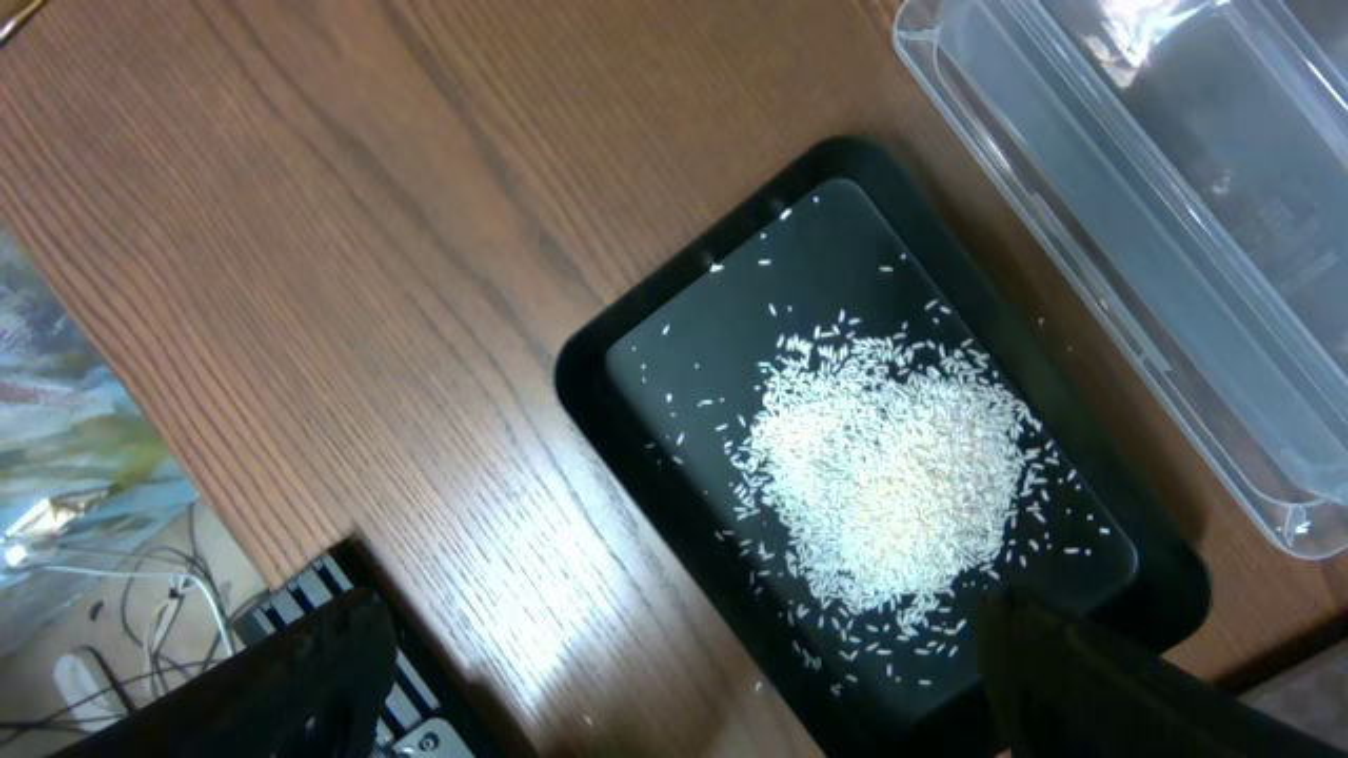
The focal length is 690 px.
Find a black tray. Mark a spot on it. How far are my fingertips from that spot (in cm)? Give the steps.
Where the fingertips would meet: pixel (672, 622), depth ≈ 9.5 cm
Black tray: pixel (835, 243), depth ≈ 34.2 cm
Ahead = object depth - fingertip depth = 34.2 - 9.5 = 24.7 cm
Right of the fingertips ≈ 7.9 cm
Down from the fingertips ≈ -10.2 cm
Distance = √(ahead² + right² + down²) = √(24.7² + 7.9² + (-10.2)²) = 27.9 cm
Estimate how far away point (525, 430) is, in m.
0.368
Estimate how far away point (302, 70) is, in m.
0.374
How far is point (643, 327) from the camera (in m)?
0.356
